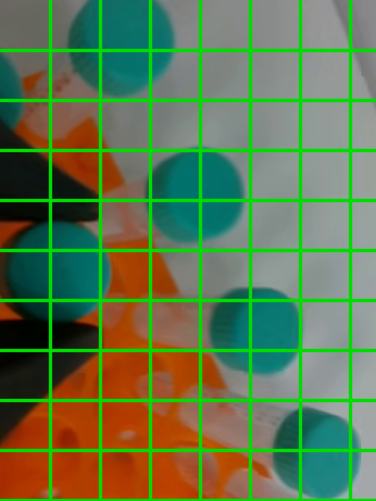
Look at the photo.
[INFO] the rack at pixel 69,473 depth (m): 0.178
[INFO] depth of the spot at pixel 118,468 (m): 0.183
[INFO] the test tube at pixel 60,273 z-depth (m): 0.108
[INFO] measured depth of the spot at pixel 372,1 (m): 0.288
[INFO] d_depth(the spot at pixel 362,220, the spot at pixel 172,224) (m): 0.183
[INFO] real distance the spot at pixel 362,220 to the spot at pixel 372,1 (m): 0.112
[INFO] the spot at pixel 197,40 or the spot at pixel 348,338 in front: spot at pixel 197,40
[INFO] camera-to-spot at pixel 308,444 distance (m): 0.131
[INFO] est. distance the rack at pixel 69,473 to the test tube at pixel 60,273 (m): 0.097
